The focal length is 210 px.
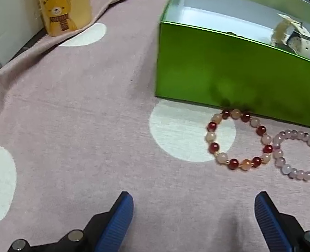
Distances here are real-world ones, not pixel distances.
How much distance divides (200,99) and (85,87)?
109mm

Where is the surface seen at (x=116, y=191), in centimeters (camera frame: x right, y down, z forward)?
(-2.7, 4.4, 14.1)

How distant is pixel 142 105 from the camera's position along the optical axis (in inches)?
7.24

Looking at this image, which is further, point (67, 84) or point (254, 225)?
point (67, 84)

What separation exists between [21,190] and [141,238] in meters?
0.10

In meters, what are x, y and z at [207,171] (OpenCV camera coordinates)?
(0.038, 0.033, 0.150)

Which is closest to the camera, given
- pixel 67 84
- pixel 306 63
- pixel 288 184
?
pixel 306 63

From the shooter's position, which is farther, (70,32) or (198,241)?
(70,32)

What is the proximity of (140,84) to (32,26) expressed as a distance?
208 mm

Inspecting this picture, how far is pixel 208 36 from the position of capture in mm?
127

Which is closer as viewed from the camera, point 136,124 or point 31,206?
point 31,206

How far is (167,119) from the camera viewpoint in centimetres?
17.6

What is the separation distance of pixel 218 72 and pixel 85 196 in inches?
5.20

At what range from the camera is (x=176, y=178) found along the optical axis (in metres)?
0.15

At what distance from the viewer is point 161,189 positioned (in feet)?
0.47

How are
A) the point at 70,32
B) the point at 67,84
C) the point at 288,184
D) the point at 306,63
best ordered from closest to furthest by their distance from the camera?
the point at 306,63 → the point at 288,184 → the point at 67,84 → the point at 70,32

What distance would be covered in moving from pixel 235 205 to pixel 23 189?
16.2 centimetres

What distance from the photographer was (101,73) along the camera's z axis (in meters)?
0.21

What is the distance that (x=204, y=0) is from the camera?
281 millimetres

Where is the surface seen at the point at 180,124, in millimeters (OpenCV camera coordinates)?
(21, -2, 174)

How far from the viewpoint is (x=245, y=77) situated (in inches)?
5.83

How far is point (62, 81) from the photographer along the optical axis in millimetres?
200

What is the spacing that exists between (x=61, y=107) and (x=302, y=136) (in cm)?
22.8
